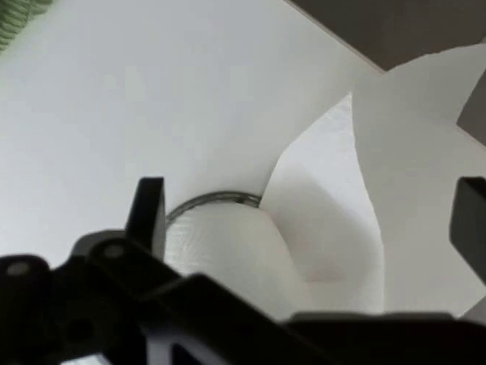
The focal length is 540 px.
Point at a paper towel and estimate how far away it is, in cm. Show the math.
Pixel: (224, 244)
Opposite edges: (176, 220), (304, 282)
Size in pixels = sqrt((304 - 176)^2 + (282 - 220)^2) = 142 px
Actual size: about 10.6 cm
Distance from the camera = focal length * actual size / size in pixels = 540 * 10.6 / 142 = 40.3 cm
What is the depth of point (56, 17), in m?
0.342
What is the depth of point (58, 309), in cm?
11.0
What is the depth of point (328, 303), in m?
0.479
